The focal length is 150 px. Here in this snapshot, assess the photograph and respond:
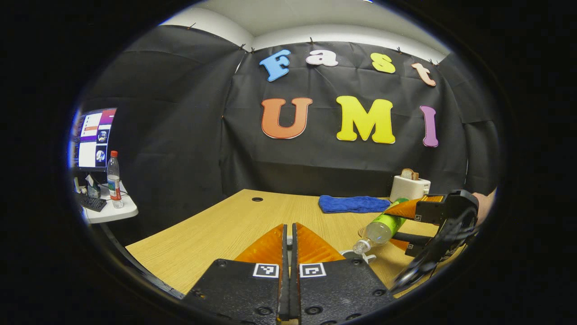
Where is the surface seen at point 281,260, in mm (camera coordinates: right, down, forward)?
(-4, 74, 78)

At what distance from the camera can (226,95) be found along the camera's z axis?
0.889m

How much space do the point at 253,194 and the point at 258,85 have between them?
0.846 meters

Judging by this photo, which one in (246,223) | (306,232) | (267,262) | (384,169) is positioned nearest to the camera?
(267,262)

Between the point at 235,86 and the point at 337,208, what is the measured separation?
3.732ft

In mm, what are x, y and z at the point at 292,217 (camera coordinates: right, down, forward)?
(19, 217, 501)

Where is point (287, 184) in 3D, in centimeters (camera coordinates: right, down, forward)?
(-0.2, 12.6, 81.9)

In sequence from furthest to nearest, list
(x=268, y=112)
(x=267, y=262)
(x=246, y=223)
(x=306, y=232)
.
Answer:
(x=268, y=112) > (x=246, y=223) > (x=306, y=232) > (x=267, y=262)

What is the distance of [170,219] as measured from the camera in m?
0.571

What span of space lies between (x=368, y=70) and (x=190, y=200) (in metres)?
1.522

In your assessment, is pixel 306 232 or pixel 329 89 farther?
pixel 329 89

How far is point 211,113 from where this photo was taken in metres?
0.806

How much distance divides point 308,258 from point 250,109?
0.984m

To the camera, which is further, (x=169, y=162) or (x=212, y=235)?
(x=169, y=162)

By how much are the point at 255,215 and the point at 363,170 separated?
588 millimetres

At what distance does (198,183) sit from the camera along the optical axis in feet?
2.483

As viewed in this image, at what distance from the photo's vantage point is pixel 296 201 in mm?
682

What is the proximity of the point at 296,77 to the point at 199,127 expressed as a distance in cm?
74.9

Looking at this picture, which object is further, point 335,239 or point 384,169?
point 384,169

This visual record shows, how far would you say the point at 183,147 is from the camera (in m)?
0.663

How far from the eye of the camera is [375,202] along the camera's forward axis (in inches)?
22.01

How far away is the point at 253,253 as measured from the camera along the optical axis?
8.5 centimetres

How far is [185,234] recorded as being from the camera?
0.890 feet
